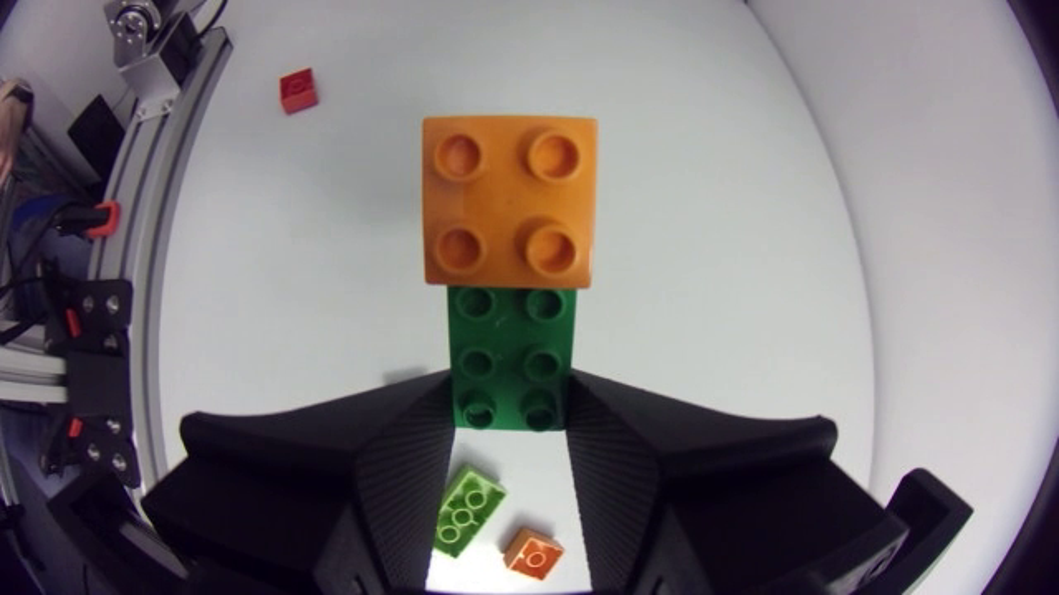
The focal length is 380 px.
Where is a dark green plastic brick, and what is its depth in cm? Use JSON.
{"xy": [510, 333], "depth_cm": 9.2}
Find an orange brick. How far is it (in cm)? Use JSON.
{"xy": [508, 204], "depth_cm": 6.9}
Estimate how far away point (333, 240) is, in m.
0.253
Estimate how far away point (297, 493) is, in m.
0.036
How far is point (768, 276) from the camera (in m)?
0.342
